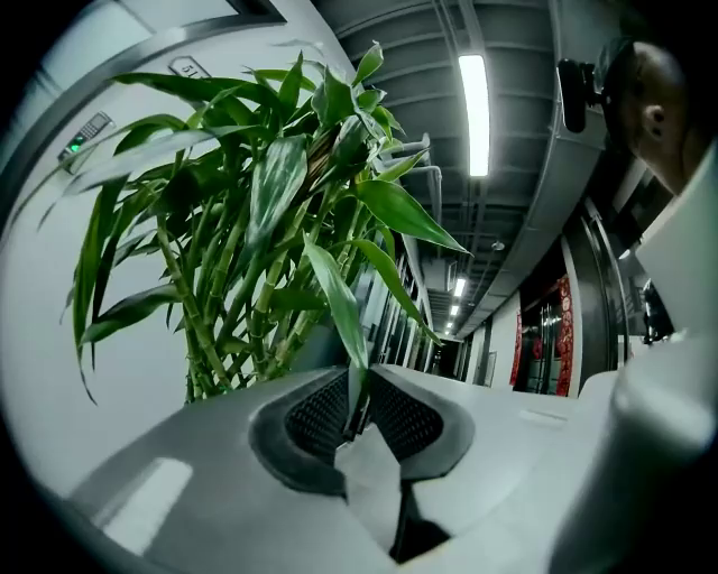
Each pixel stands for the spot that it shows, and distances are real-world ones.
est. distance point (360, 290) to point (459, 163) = 195.1 centimetres
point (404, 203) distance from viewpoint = 20.3 centimetres
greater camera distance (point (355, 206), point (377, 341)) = point (377, 341)
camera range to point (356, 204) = 30.0 centimetres
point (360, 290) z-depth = 146.9 centimetres
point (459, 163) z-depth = 162.1 centimetres
